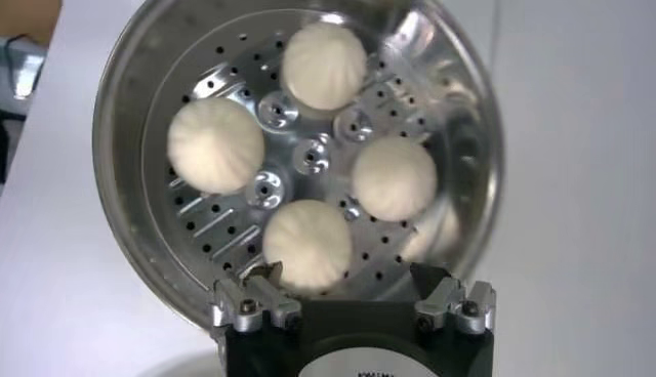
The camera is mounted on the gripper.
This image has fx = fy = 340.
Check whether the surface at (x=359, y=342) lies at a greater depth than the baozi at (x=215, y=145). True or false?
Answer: False.
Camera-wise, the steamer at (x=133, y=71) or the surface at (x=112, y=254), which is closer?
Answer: steamer at (x=133, y=71)
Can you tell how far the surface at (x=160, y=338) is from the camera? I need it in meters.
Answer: 0.393
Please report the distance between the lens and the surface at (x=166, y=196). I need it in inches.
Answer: 10.7
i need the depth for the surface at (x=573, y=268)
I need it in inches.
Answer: 20.6
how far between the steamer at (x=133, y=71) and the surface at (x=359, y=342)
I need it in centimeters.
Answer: 22.8
